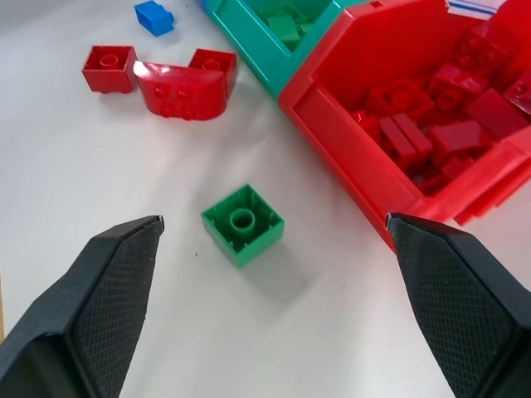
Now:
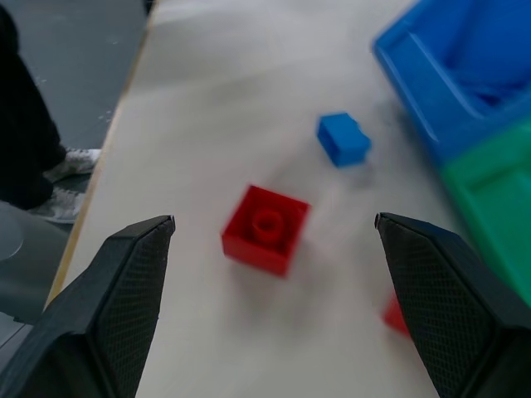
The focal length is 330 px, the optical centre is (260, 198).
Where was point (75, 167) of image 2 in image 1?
out of view
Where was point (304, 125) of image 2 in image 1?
[128, 18]
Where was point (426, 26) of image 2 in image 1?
out of view
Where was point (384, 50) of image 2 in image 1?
out of view
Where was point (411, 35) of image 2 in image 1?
out of view
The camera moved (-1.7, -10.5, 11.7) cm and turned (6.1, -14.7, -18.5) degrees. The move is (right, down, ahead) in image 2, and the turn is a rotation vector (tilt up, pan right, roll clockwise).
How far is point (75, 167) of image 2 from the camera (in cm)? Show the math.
In image 1: out of view, so can't triangulate
Estimated depth ≈ 114.5 cm
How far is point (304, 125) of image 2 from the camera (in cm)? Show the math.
In image 1: (128, 18)
Lens distortion: small
With the camera's turn undone = (128, 18) rotated by (-6.1, 14.7, 18.5) degrees = (273, 51)
Disparity in y = 51 - 125 = -74 px
Pixels from centre = 51 - 198 = -147 px
Depth = (focal length * move down - pixels from centre * move ahead) / disparity = (330 * (-10.5) - (-147) * 11.7) / (-74) = (-3465 - (-1719.9)) / (-74) = -1745.1 / (-74) = 23.6 cm
